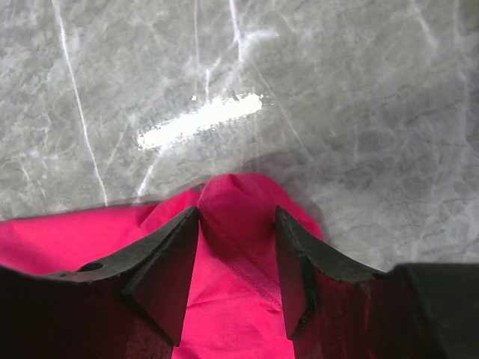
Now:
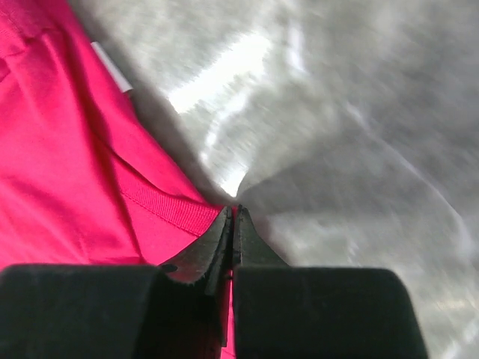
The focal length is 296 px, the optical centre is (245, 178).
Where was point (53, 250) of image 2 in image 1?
out of view
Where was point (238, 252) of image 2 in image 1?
on the gripper
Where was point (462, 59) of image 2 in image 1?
out of view
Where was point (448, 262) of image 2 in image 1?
out of view
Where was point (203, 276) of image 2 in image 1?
on the gripper
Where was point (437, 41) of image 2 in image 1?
out of view
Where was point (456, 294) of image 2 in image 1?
out of view
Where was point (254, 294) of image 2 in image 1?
on the gripper
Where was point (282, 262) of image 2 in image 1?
on the gripper
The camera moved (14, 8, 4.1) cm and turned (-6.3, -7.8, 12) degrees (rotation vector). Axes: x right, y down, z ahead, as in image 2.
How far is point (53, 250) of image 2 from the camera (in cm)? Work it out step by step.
Same point in image 1: out of view, so can't triangulate
Depth by eye ≈ 21.5 cm
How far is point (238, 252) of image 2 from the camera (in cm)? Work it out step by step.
Same point in image 1: it moves with the camera, so can't triangulate
Depth by eye ≈ 9.0 cm
